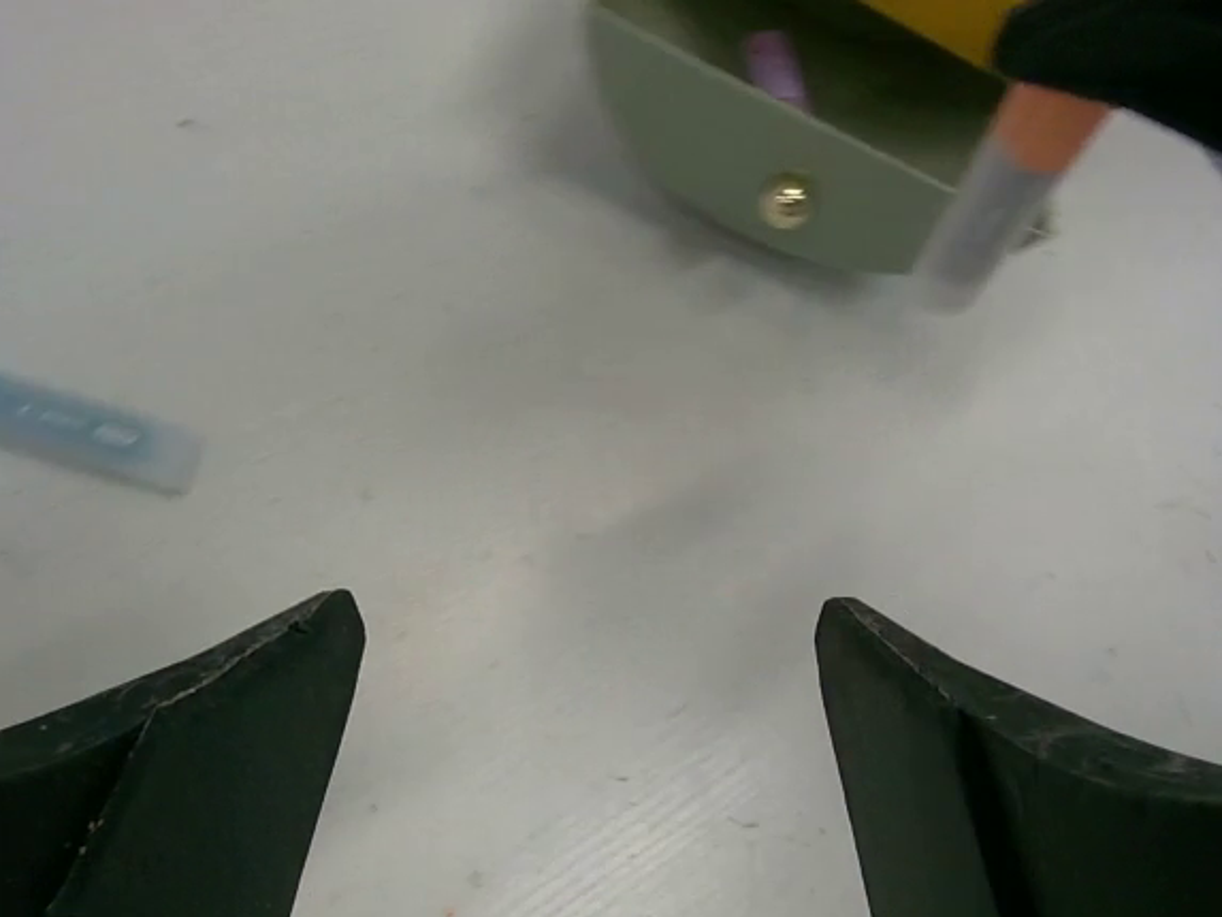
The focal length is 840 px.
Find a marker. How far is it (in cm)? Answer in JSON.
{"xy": [3, 410], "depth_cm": 28.9}
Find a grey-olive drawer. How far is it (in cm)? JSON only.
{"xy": [871, 165], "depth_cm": 33.9}
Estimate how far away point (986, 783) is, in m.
0.08
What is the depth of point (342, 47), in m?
0.39
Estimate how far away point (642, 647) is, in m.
0.35
